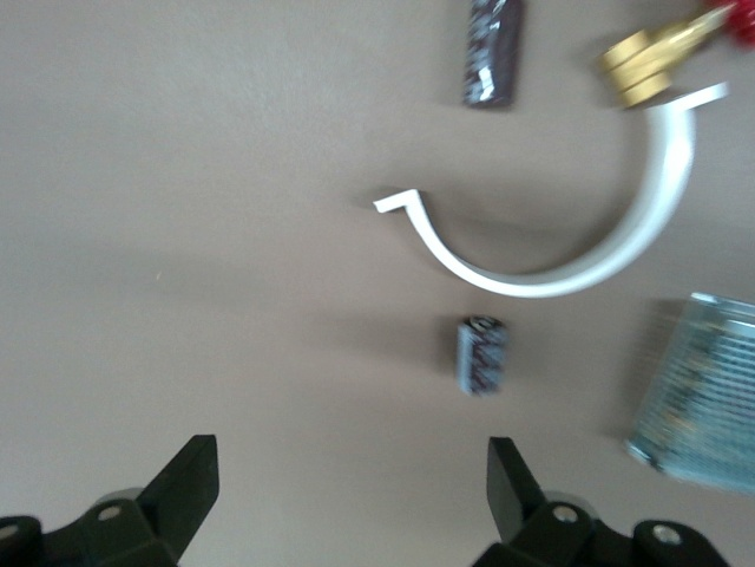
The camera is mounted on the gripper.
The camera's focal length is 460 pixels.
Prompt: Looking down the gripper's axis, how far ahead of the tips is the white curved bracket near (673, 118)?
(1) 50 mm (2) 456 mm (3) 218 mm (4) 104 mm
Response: 4

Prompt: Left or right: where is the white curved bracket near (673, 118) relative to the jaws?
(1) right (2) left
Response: 1

